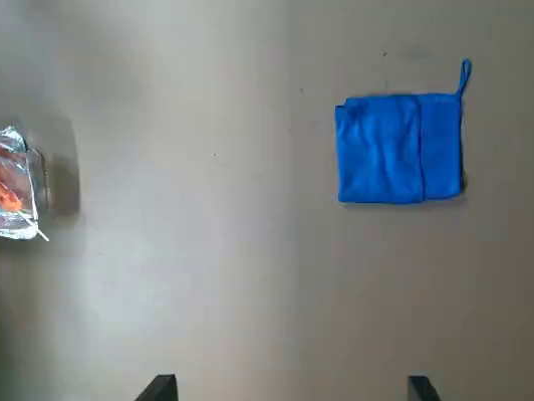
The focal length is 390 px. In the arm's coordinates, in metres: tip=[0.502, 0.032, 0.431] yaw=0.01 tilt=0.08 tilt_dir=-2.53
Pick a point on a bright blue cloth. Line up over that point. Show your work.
Bright blue cloth: at (398, 141)
Going straight down, the gripper lands at: (331, 233)
Gap right in the picture ≈ 0.093 m
Gap up in the picture ≈ 0.130 m
Picture right, in the arm's axes = (cos(yaw), sin(yaw)) = (cos(0.01), sin(0.01)) = (1.000, 0.010)
Picture up, in the arm's axes = (-sin(yaw), cos(yaw)) = (-0.010, 1.000)
Move = gap right × picture right + gap up × picture up = 0.093 × (1.000, 0.010) + 0.130 × (-0.010, 1.000) = (0.092, 0.131) m
Goal = tip + move = (0.502, 0.032) + (0.092, 0.131) = (0.594, 0.163) m
Distance to move = √(0.092² + 0.131²) = 0.160 m
Lined up before moving (within 0.02 m)? 0.160 ≥ 0.02, so no
